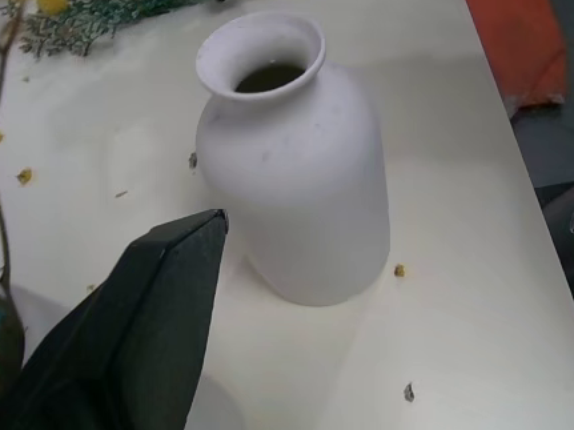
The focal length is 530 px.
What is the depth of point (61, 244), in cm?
31.3
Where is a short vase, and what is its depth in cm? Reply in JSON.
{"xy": [296, 173], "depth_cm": 19.1}
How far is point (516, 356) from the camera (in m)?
0.245
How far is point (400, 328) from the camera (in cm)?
26.0
